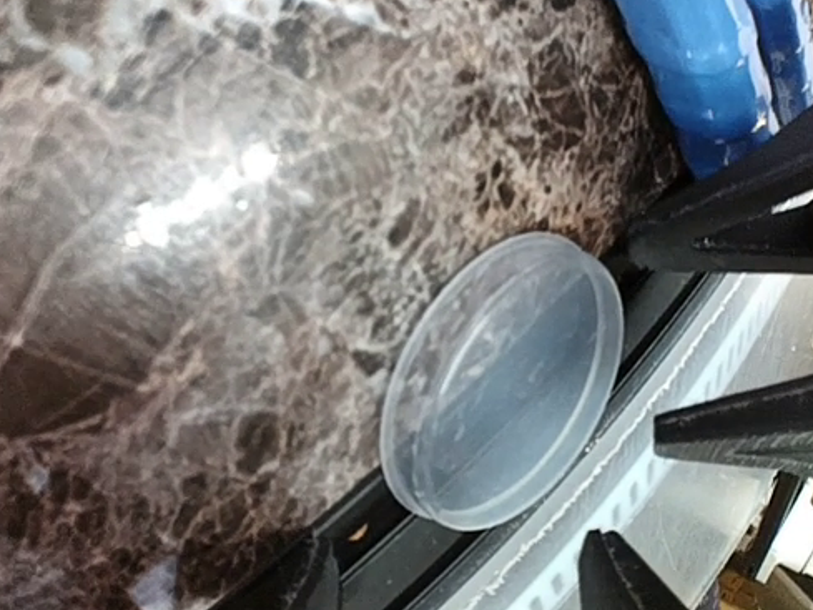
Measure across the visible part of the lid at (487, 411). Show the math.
True size ≈ 6.3 cm
Endpoints: (434, 519), (571, 244)
Size in pixels = sqrt((571 - 434)^2 + (519 - 244)^2) = 307 px
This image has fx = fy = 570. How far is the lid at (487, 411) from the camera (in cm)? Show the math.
Distance = focal length * true size / size in pixels = 570 * 6.3 / 307 = 11.7 cm
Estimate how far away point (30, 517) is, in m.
0.056
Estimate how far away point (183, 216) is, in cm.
6.3
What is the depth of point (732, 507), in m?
0.366
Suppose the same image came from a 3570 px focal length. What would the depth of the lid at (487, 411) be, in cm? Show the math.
Distance = focal length * true size / size in pixels = 3570 * 6.3 / 307 = 73.3 cm
